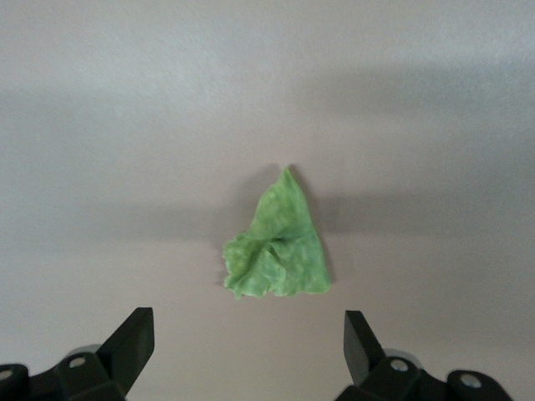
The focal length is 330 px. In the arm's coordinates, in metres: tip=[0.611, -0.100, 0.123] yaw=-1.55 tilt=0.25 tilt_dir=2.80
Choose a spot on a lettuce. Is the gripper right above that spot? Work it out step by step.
Lettuce: at (278, 249)
Going straight down, the gripper lands at: (270, 232)
Gap right in the image: about 0.008 m
Gap up in the image: about -0.014 m
Image right, in the arm's axes = (cos(yaw), sin(yaw)) = (cos(-1.55), sin(-1.55)) = (0.021, -1.000)
Image up, in the arm's axes = (-sin(yaw), cos(yaw)) = (1.000, 0.021)
Move = gap right * image right + gap up * image up = 0.008 * (0.021, -1.000) + (-0.014) * (1.000, 0.021) = (-0.014, -0.008) m
Goal = tip + move = (0.611, -0.100) + (-0.014, -0.008) = (0.597, -0.108) m
Length of the move = sqrt((-0.014)^2 + (-0.008)^2) = 0.016 m
Lined up (within 0.02 m)? 0.016 < 0.02, so yes
